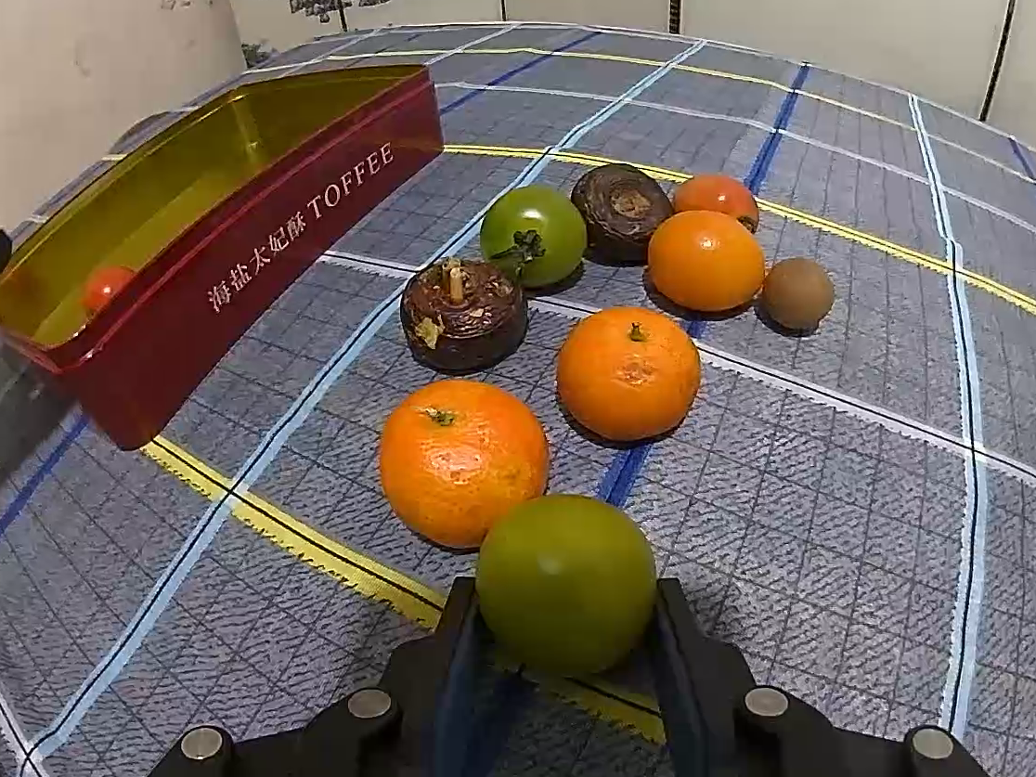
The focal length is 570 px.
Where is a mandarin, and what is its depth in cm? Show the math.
Position in the image: (463, 451)
Edge pixels: (394, 511), (523, 403)
Apparent size = √((523 − 394)² + (511 − 403)²) = 168 px
Actual size ≈ 3.8 cm
Distance = focal length × actual size ÷ apparent size = 570 × 3.8 ÷ 168 = 12.9 cm
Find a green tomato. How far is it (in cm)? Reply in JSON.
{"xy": [566, 569], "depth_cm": 10.0}
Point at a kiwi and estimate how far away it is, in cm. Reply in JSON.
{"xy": [798, 292], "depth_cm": 17.0}
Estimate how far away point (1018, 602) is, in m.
0.12
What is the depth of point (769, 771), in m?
0.06
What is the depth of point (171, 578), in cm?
13.5
